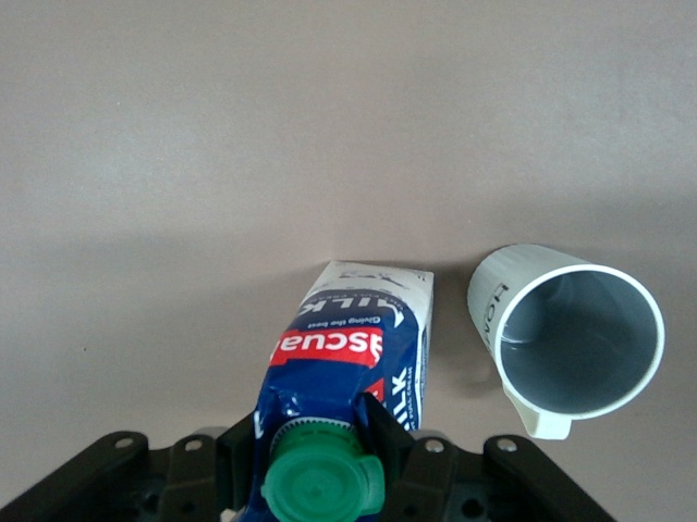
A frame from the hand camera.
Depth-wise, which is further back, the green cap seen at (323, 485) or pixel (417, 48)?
pixel (417, 48)
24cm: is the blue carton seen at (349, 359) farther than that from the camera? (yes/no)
no
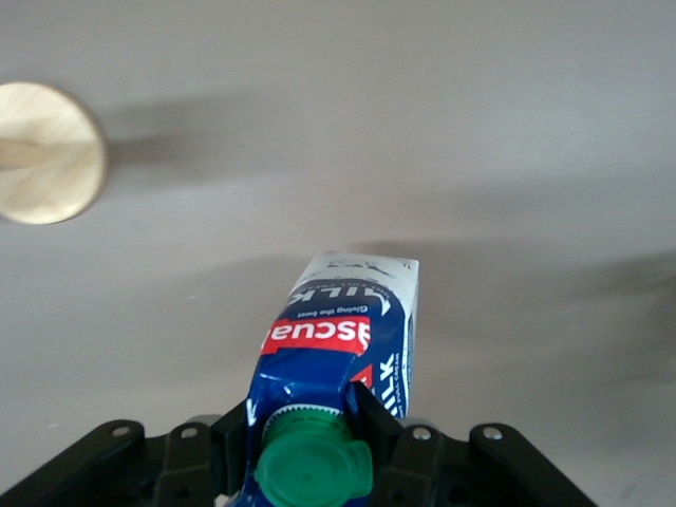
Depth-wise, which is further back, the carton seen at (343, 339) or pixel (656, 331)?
pixel (656, 331)
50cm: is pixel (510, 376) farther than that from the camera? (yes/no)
no
